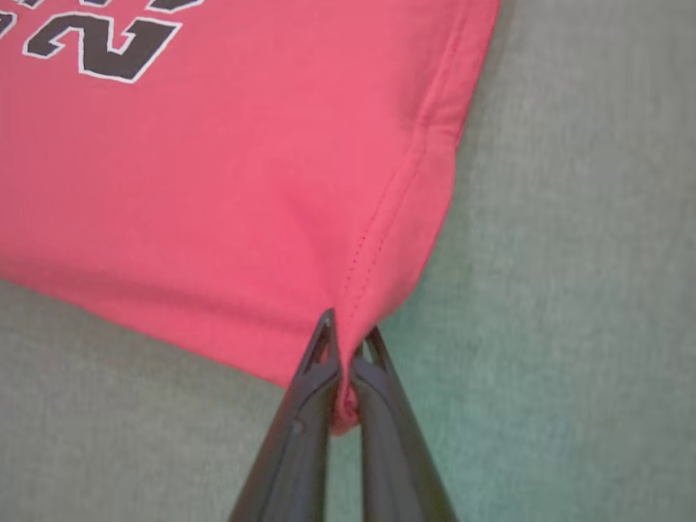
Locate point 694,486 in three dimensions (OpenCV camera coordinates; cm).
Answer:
(14.3, 9.3, 13.5)

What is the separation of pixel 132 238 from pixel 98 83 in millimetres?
87

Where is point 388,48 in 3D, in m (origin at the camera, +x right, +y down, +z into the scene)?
(0.017, -0.088, 0.156)

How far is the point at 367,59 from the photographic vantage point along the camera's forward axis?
0.155 meters

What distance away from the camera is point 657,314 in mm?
152

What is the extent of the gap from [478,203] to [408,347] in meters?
0.075

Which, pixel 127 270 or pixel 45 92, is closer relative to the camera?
pixel 127 270

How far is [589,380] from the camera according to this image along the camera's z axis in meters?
0.148

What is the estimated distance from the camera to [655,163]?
16.9 centimetres

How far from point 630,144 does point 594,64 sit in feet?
0.147

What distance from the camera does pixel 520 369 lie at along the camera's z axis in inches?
5.98

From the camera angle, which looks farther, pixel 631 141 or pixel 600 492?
pixel 631 141

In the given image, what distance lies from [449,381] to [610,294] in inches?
3.17

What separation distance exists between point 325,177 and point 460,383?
0.103 m

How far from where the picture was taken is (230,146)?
0.152m

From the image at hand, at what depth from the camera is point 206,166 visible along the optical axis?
151mm

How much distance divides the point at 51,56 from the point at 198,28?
8.2cm

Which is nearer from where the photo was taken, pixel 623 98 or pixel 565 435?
pixel 565 435

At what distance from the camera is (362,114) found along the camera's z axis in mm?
146

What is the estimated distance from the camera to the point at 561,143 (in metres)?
0.175

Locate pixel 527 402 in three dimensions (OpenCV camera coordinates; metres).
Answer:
(0.077, 0.061, 0.149)
